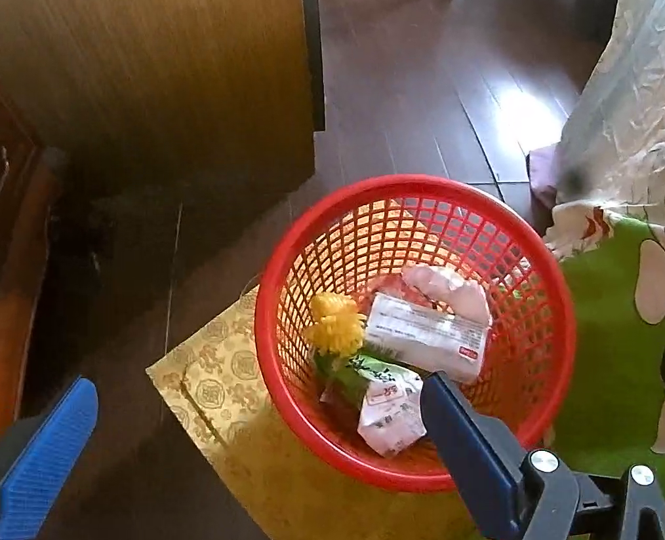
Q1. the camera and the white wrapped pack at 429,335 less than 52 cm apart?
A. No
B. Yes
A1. B.

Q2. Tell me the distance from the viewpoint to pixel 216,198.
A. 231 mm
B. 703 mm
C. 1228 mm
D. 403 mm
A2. B.

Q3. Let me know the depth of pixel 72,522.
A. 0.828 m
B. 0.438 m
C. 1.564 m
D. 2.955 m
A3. B.

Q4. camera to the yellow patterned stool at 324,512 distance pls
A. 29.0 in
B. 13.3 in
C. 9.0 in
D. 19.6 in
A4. B.

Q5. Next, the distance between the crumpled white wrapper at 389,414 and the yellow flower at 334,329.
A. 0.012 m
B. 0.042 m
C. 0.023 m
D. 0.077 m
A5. D.

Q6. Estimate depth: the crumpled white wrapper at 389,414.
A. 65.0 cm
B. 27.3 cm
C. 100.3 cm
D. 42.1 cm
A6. B.

